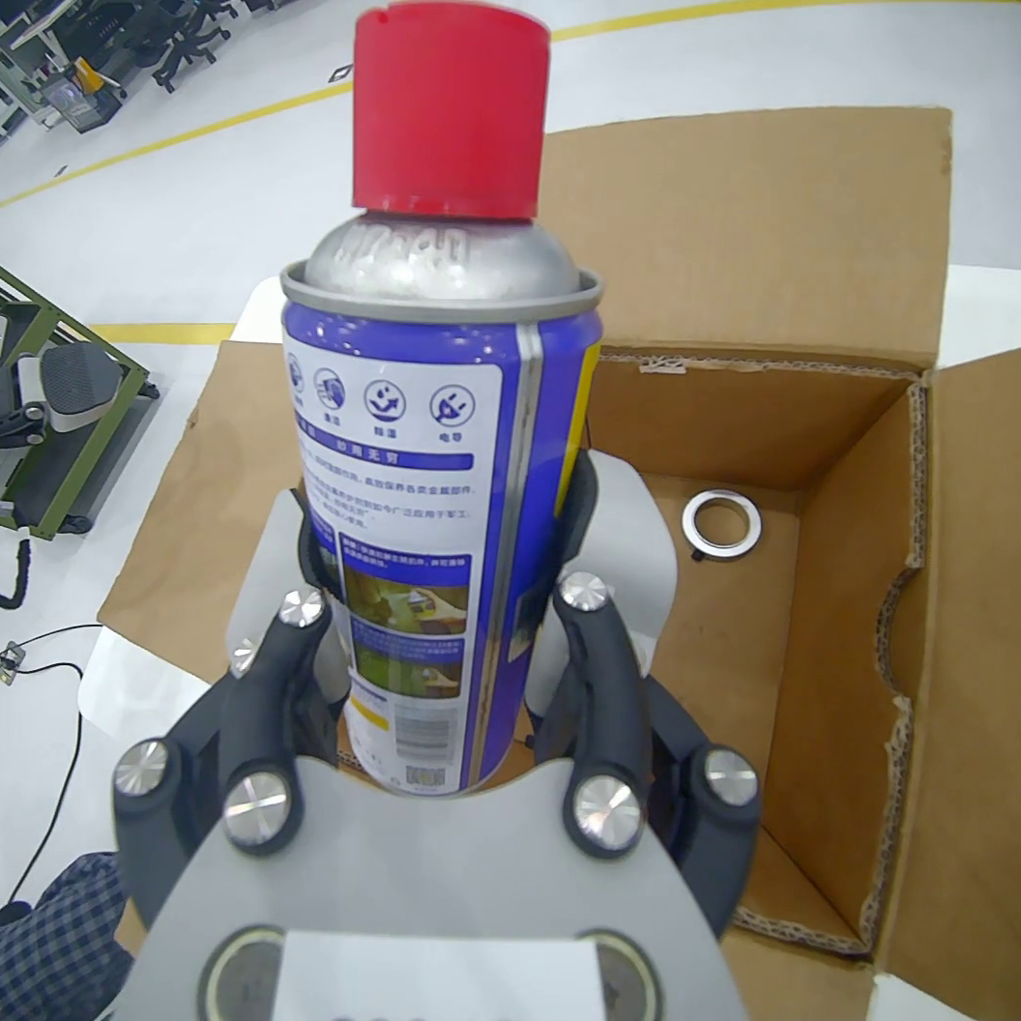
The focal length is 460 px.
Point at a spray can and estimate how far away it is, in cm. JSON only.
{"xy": [444, 331], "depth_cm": 6.8}
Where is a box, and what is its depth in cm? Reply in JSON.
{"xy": [890, 657], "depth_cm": 17.4}
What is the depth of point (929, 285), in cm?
17.8
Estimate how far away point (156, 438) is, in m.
1.624
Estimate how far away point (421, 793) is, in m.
0.134
